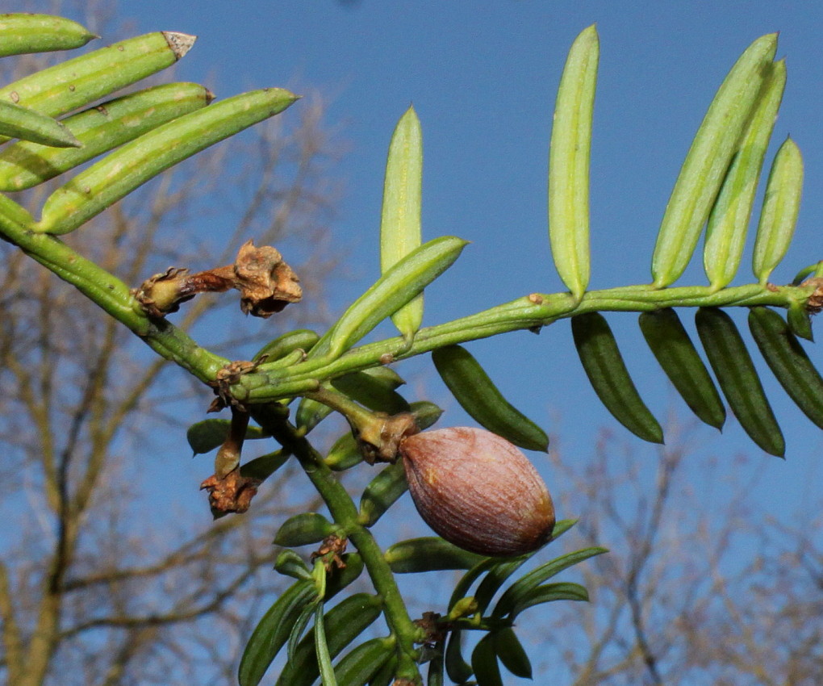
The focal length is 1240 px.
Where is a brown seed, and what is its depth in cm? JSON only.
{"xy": [478, 491], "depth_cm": 12.6}
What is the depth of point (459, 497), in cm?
12.6
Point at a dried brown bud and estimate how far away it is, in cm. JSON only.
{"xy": [241, 275], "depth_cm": 12.6}
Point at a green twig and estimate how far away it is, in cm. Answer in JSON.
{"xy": [507, 321], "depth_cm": 12.8}
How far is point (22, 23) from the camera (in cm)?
12.6
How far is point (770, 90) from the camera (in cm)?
14.0
